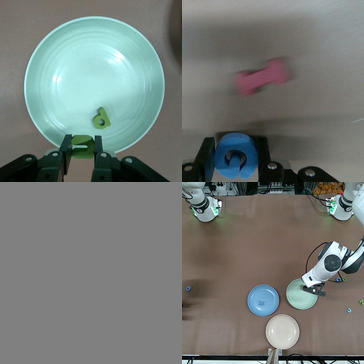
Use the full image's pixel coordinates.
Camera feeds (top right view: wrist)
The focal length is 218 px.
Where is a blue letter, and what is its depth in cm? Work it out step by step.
Position in the image: (234, 159)
Endpoints: (236, 133), (236, 177)
Apparent size = 177 - 133 = 44 px
Physical size ~ 3.2 cm
Depth = focal length * physical size / apparent size = 218 * 3.2 / 44 = 15.9 cm
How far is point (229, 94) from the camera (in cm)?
15.1
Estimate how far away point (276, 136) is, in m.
0.152
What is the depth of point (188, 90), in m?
0.154
